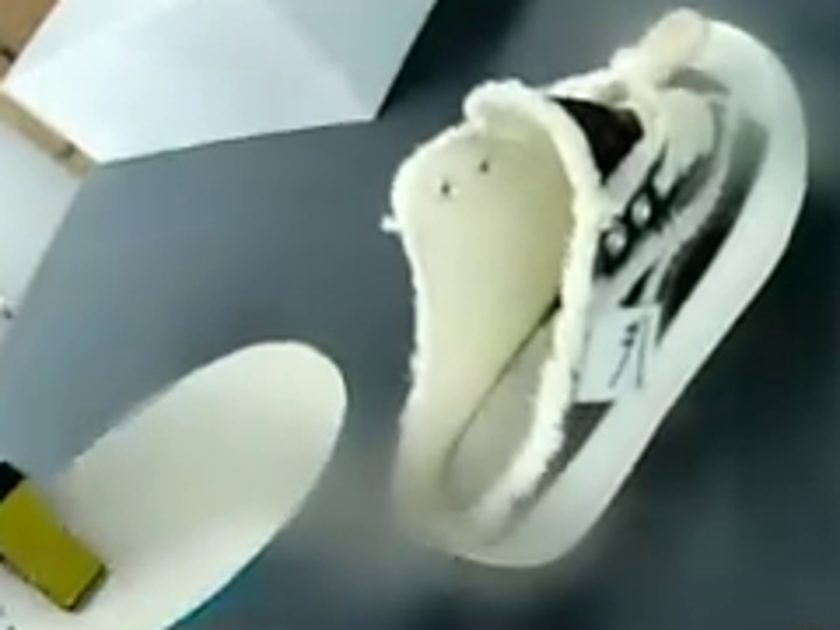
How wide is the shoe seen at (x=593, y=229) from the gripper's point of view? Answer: Approximately 13.6 centimetres.
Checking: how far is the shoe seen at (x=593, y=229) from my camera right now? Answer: Roughly 21.5 centimetres from the viewpoint.
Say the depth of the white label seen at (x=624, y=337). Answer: I'd estimate 25.1 centimetres.
